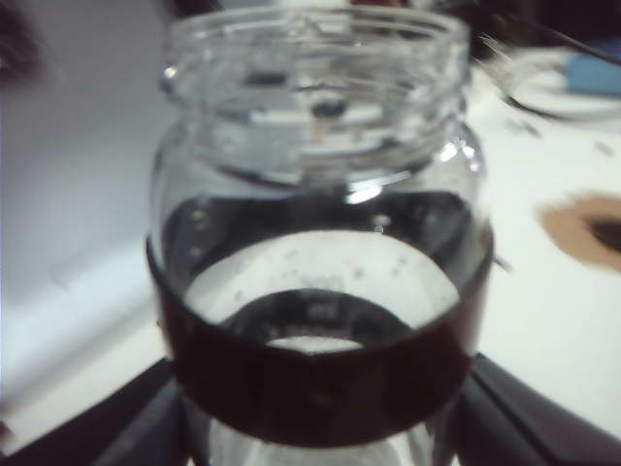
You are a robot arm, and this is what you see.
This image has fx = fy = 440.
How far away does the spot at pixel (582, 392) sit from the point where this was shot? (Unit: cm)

19.2 centimeters

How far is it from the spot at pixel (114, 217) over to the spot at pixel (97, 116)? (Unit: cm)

6.6 centimeters

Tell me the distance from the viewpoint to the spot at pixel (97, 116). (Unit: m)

0.256 meters

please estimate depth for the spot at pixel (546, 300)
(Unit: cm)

23.9 centimeters

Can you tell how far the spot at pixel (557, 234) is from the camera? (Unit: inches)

11.2 inches

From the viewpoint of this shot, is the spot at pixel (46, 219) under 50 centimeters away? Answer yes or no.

yes

